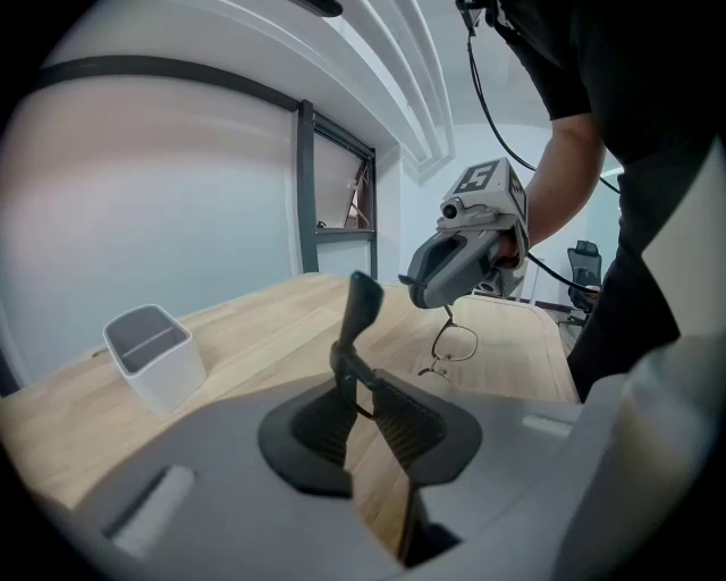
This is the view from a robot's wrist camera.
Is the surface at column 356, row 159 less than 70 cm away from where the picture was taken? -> Nope.
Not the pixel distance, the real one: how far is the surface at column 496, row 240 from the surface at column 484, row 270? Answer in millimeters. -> 33 mm.
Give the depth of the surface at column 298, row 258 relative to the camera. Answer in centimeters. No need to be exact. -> 109 cm.
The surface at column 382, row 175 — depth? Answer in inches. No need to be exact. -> 63 in.
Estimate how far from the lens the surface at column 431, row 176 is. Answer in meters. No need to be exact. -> 2.22 m.
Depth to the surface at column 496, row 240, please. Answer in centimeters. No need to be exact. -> 14 cm.
